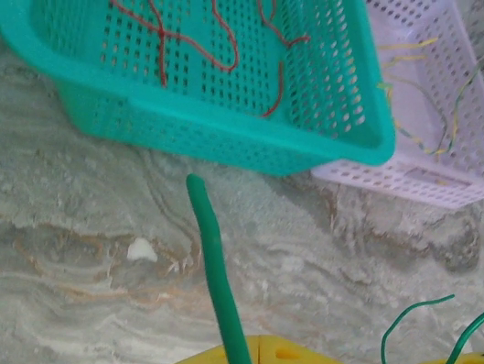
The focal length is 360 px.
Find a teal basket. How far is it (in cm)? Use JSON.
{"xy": [331, 116], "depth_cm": 33.1}
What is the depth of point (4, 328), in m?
0.209
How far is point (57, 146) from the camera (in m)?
0.260
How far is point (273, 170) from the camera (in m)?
0.327
